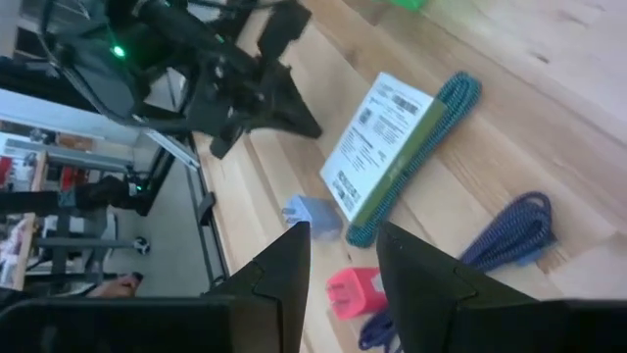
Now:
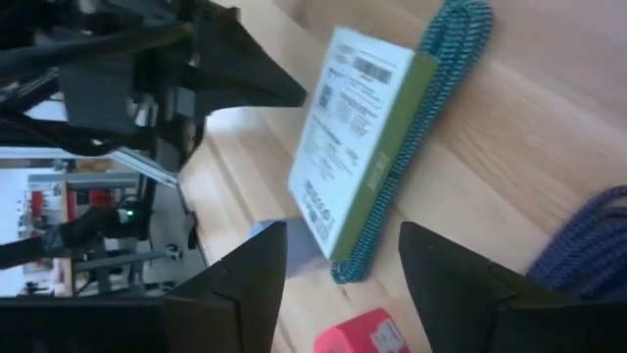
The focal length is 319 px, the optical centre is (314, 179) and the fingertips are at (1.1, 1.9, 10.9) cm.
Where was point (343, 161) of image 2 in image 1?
[373, 158]
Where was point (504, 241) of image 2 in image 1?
[466, 221]
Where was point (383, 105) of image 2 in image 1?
[409, 127]
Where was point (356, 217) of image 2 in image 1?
[376, 196]
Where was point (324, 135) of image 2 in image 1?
[360, 141]
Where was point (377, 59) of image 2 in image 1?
[410, 98]
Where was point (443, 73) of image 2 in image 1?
[448, 115]
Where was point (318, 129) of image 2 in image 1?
[356, 137]
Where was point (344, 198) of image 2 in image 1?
[370, 182]
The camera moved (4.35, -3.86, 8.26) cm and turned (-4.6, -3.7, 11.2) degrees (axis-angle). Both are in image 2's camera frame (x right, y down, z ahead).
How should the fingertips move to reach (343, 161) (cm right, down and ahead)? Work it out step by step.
In image 1: (373, 158)
Lens distortion: small
Without the rotation = (373, 158) rotated by (4.6, 3.7, -11.2) degrees = (387, 118)
Shift in x = 387 - 343 = 44 px
Pixels from centre = 387 - 314 = 73 px
Depth = (focal length * move right - pixels from centre * move ahead) / shift = (319 * 4.35 - 73 * 8.26) / 44 = (1387.65 - 602.98) / 44 = 784.67 / 44 = 17.8 cm
Right of the camera = (x - centre x) * depth / focal length = (343 - 314) * 17.8 / 319 = 1.6 cm
Down from the camera = (y - centre y) * depth / focal length = (161 - 179) * 17.8 / 319 = -1.0 cm
Offset = (right, down, depth) - fingertips = (1.6, -1.0, 17.8) - (1.1, 1.9, 10.9) = (0.5, -2.9, 6.9) cm
Between the fingers? no
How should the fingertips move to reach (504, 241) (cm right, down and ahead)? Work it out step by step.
In image 1: (466, 221)
Lens distortion: small
Without the rotation = (466, 221) rotated by (4.6, 3.7, -11.2) degrees = (494, 163)
Shift in y = 163 - 241 = -78 px
Pixels from centre = 163 - 179 = -16 px
Depth = (focal length * move down - pixels from centre * move ahead) / shift = (319 * (-3.86) - (-16) * 8.26) / (-78) = (-1231.34 - (-132.16)) / (-78) = -1099.18 / (-78) = 14.1 cm
Right of the camera = (x - centre x) * depth / focal length = (504 - 314) * 14.1 / 319 = 8.4 cm
Down from the camera = (y - centre y) * depth / focal length = (241 - 179) * 14.1 / 319 = 2.7 cm
Offset = (right, down, depth) - fingertips = (8.4, 2.7, 14.1) - (1.1, 1.9, 10.9) = (7.3, 0.8, 3.2) cm
Between the fingers? no
